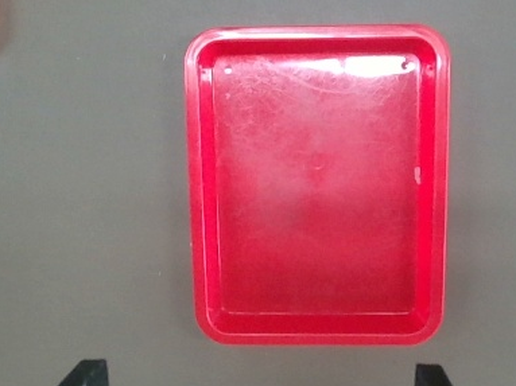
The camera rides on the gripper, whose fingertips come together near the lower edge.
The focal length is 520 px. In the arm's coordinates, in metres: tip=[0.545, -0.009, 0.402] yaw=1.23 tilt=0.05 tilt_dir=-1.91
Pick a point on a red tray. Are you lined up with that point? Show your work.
Red tray: at (317, 125)
Where the gripper would land: (305, 196)
Offset right in the picture ≈ 0.013 m
Offset up in the picture ≈ 0.076 m
Picture right, in the arm's axes = (cos(yaw), sin(yaw)) = (cos(1.23), sin(1.23)) = (0.334, 0.942)
Picture up, in the arm's axes = (-sin(yaw), cos(yaw)) = (-0.942, 0.334)
Move = offset right × picture right + offset up × picture up = 0.013 × (0.334, 0.942) + 0.076 × (-0.942, 0.334) = (-0.067, 0.038) m
Goal = tip + move = (0.545, -0.009) + (-0.067, 0.038) = (0.478, 0.029) m
Length of the move = √((-0.067)² + 0.038²) = 0.077 m
Lined up (within 0.02 m)? 0.077 ≥ 0.02, so no
